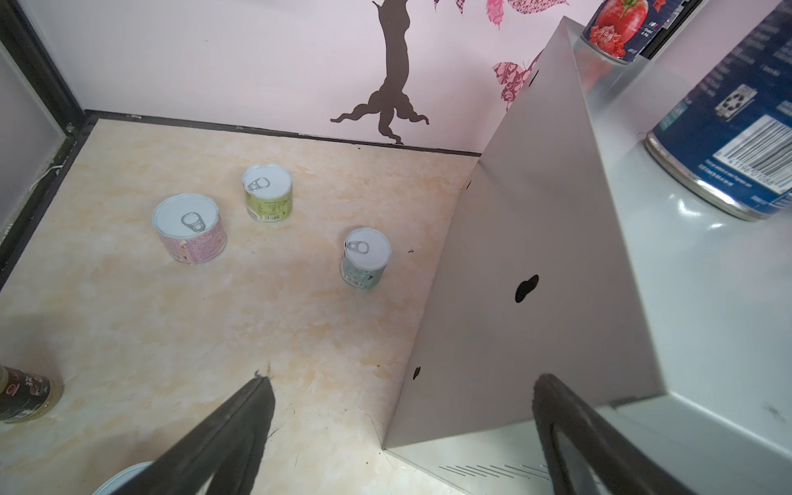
Work out how much the end effector should move sideways and vertically to point at the tall tomato can seen at (625, 23).
right: 10.5 inches, up: 5.9 inches
Distance, please: fingertips to the pink can seen at (188, 224).
about 15.8 inches
What's the distance from my viewpoint to the green can seen at (265, 179)?
about 17.7 inches
Measured only along the gripper's pointing direction, how far away from the fingertips is the tall tomato can seen at (625, 23)?
about 12.9 inches
Measure the sideways offset of the green can seen at (265, 179) from the jaws.
left: 8.4 inches
